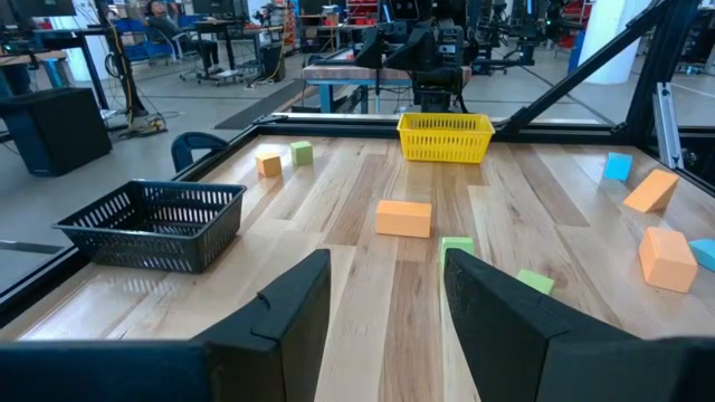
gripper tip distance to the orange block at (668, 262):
0.337 m
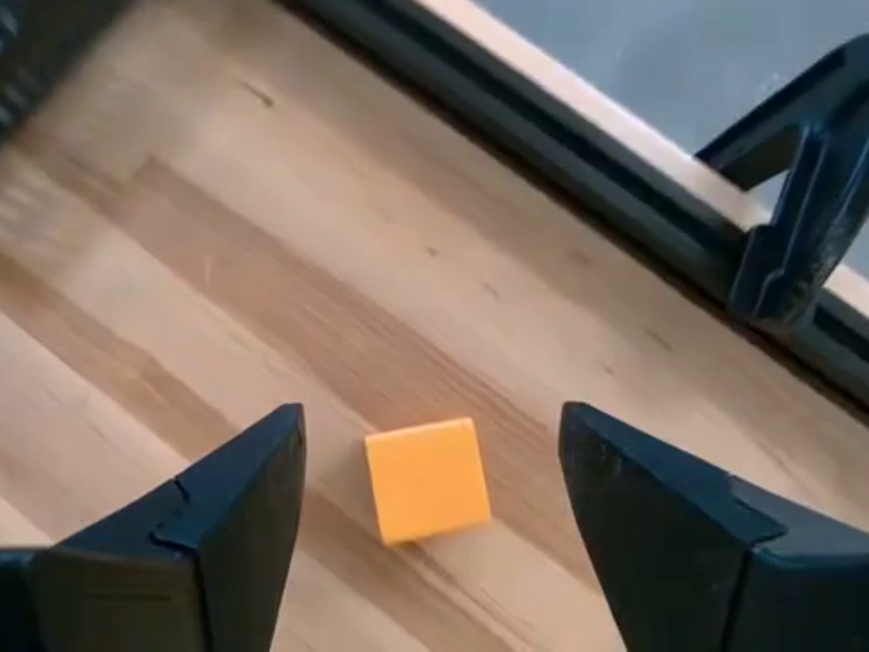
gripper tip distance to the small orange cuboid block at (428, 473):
0.054 m
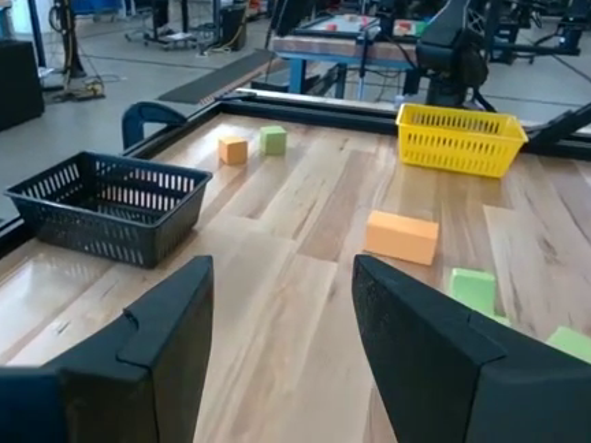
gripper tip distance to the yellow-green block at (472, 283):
0.270 m
